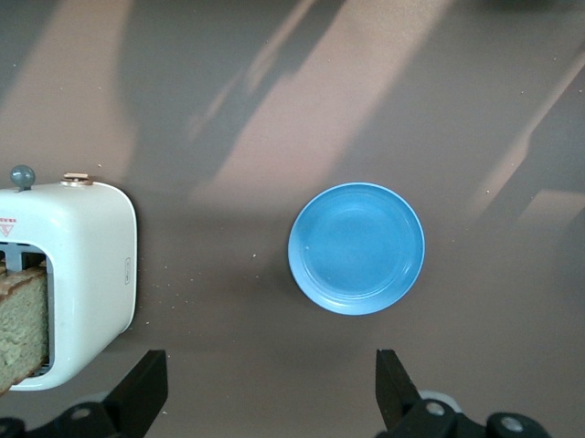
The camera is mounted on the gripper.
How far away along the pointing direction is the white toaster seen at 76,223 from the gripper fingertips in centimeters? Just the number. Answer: 21.6
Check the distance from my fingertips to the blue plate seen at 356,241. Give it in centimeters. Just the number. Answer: 38.4
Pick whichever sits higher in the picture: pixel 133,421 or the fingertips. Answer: the fingertips
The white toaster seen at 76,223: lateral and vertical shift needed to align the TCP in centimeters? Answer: left: 22.5, up: 4.3
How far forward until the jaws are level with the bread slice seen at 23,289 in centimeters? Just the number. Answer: 18.3
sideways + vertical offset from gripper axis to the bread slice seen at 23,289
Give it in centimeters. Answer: left: 26.0, down: 2.0
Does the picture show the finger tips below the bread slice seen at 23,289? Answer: yes
